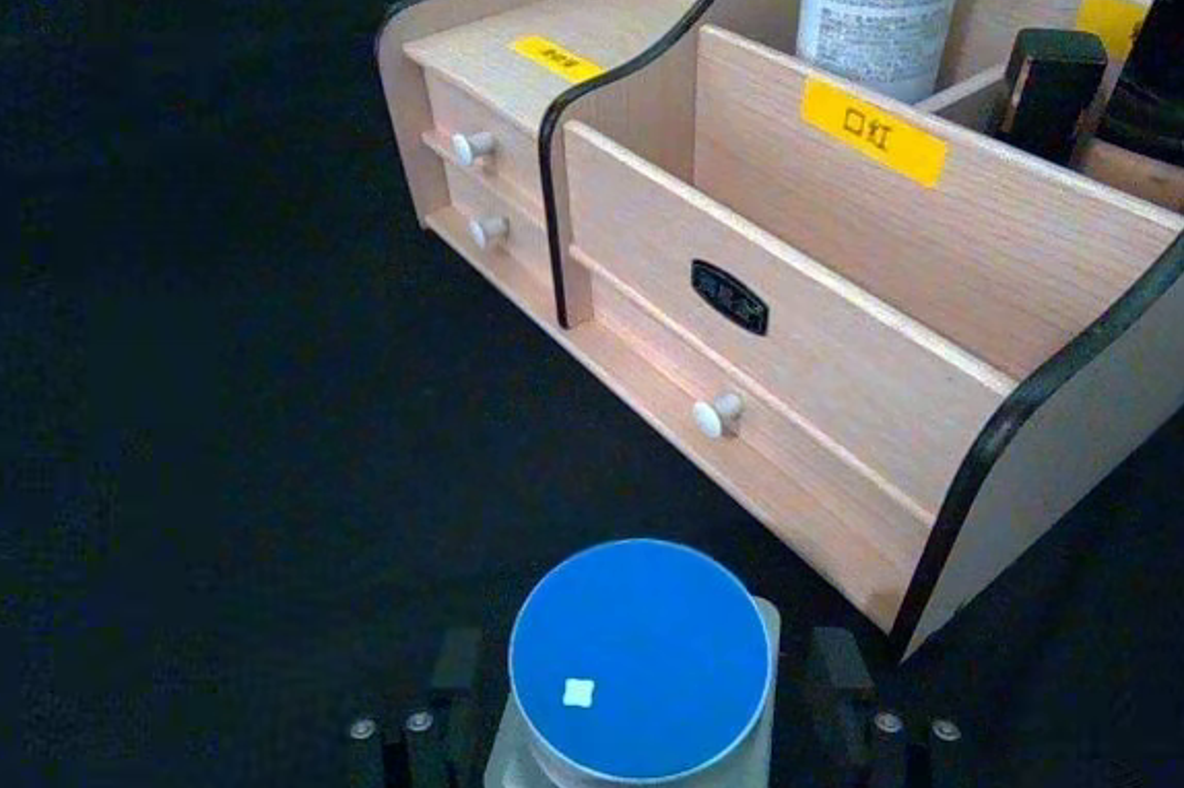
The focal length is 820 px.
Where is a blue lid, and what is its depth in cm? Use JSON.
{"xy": [640, 648], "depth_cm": 15.6}
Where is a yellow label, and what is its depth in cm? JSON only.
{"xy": [883, 137], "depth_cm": 22.6}
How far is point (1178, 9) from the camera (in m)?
0.173
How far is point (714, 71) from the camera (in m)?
0.269
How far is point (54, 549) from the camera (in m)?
0.263
